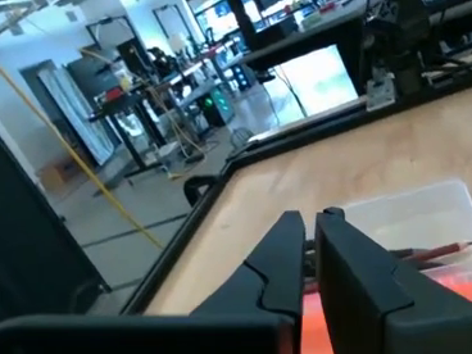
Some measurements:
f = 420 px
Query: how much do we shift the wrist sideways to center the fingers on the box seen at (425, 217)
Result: 6 inches to the right, more or less.
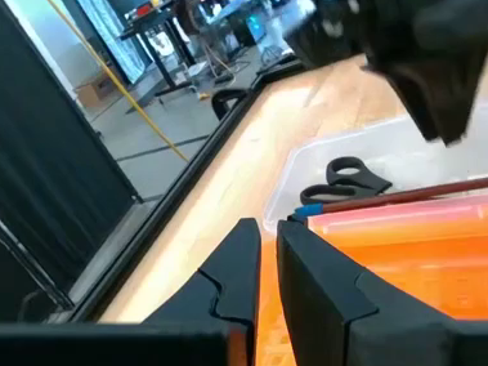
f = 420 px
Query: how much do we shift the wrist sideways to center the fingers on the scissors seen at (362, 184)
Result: 4 inches to the right, more or less.
